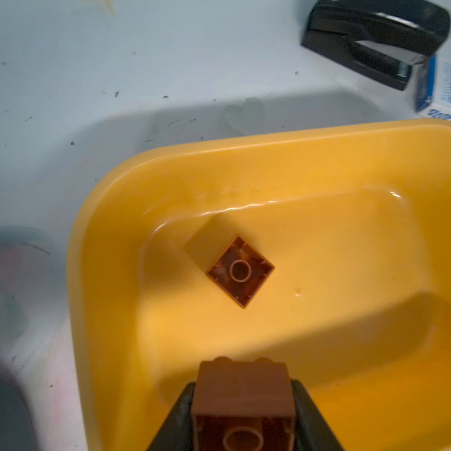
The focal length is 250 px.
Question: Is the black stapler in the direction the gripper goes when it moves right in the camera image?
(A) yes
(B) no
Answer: A

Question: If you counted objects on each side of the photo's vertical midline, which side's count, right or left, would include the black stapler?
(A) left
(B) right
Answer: B

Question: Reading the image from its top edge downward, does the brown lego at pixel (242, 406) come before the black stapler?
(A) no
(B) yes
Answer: A

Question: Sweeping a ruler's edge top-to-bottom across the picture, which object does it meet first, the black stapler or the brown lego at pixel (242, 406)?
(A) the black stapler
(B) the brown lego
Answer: A

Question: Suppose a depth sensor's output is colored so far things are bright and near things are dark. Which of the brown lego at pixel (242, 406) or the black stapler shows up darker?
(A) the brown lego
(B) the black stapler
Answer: A

